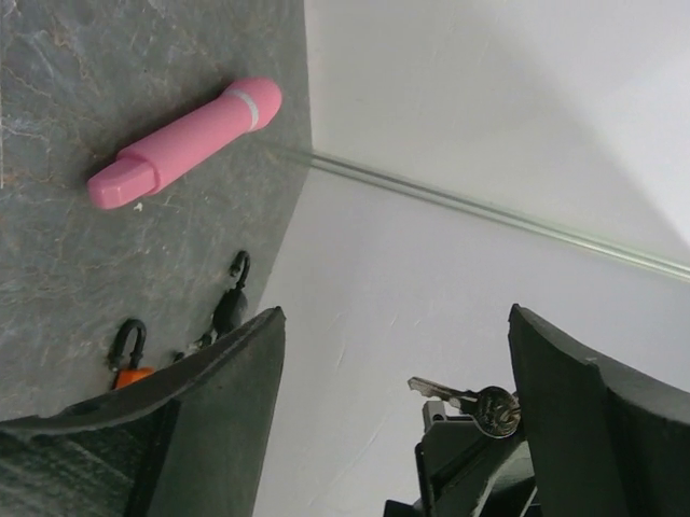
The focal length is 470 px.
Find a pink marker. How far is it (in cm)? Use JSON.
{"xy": [159, 158], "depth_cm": 29.0}
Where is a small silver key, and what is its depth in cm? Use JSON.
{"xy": [488, 404], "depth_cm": 14.5}
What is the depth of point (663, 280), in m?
1.002
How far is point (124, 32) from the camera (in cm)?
26.5
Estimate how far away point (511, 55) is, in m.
0.598
